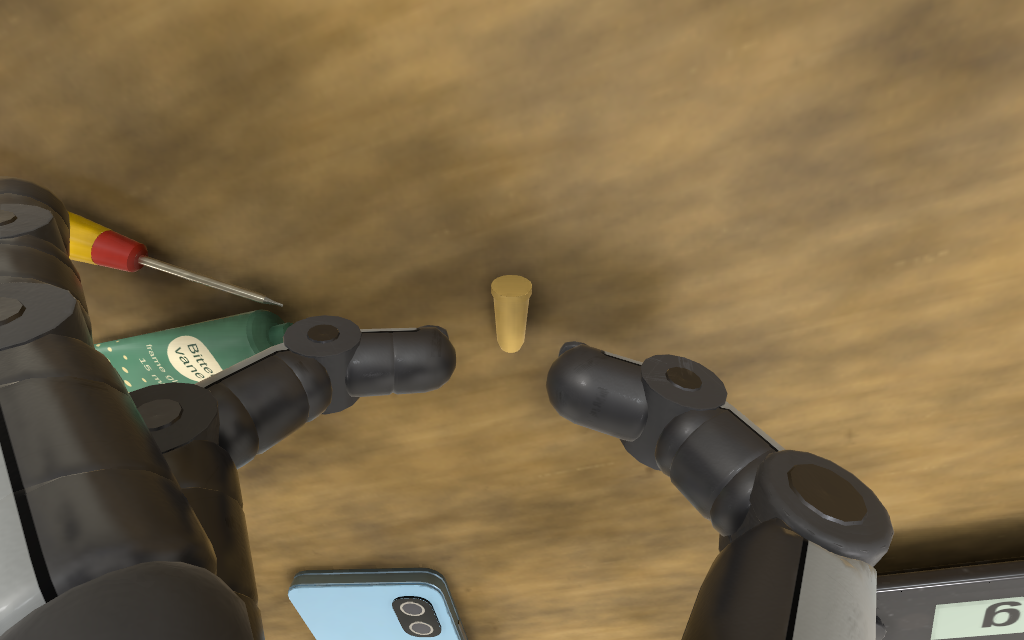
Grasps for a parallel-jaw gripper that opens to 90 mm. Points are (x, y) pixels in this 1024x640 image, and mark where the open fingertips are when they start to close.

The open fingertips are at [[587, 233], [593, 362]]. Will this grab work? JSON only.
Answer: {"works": false, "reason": "misses"}

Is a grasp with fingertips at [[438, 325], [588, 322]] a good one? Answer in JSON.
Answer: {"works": true}

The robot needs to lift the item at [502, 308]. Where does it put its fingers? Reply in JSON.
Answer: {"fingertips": [[457, 308], [566, 314]]}

